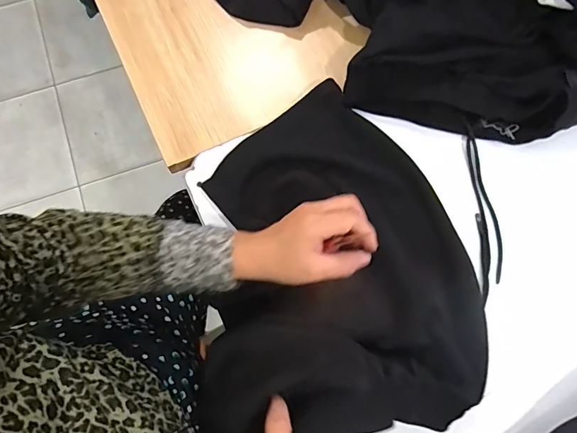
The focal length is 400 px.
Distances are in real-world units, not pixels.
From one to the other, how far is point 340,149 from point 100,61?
3.912 ft

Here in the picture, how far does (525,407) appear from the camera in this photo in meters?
0.45

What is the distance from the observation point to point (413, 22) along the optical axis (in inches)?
19.47

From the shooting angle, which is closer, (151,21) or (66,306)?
(66,306)

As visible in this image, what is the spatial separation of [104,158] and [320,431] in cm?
118.2

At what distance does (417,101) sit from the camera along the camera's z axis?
1.715 feet

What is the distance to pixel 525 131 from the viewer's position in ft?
1.71

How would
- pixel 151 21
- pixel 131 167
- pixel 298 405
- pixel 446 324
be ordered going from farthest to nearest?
pixel 131 167, pixel 151 21, pixel 446 324, pixel 298 405

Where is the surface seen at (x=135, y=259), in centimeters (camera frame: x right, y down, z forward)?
(-14.4, 4.0, 36.7)

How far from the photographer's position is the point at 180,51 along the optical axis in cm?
57.0

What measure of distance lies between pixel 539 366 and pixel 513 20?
1.432ft

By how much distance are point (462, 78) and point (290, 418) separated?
0.44 meters

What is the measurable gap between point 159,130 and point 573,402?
0.58 metres

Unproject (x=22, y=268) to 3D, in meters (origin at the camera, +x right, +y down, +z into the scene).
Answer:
(-0.199, 0.039, 0.289)

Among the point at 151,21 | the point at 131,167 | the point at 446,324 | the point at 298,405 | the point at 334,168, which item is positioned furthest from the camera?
the point at 131,167

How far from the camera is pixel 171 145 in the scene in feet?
1.71

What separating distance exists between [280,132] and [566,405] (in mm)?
455

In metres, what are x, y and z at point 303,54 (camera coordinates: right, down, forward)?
(0.020, -0.231, 0.576)

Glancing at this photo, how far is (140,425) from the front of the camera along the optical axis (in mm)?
284

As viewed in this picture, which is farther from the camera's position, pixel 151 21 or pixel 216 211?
pixel 151 21

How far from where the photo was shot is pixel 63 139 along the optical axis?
1306mm

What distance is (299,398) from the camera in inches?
13.85

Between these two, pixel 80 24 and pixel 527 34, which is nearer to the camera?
pixel 527 34
